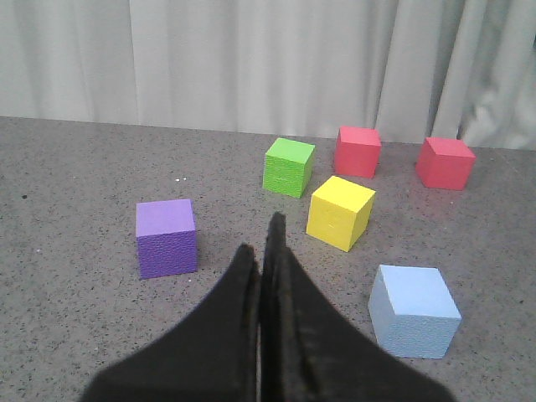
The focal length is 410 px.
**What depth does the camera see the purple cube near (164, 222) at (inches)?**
17.3 inches

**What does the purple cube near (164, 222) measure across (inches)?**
2.3 inches

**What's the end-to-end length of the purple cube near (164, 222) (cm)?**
8.2 centimetres

